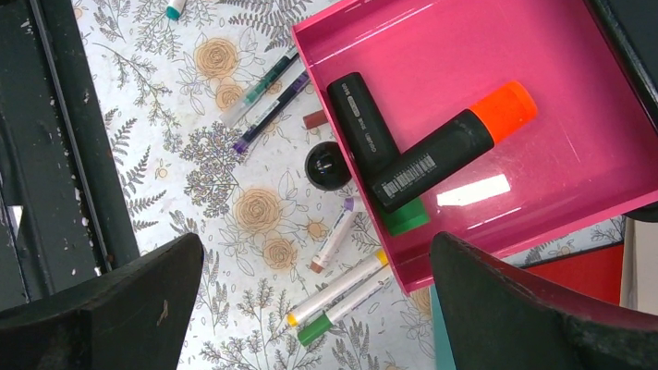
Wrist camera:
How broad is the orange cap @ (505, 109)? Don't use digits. Thirty-two millimetres
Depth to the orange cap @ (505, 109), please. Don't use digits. Two hundred twenty-seven millimetres
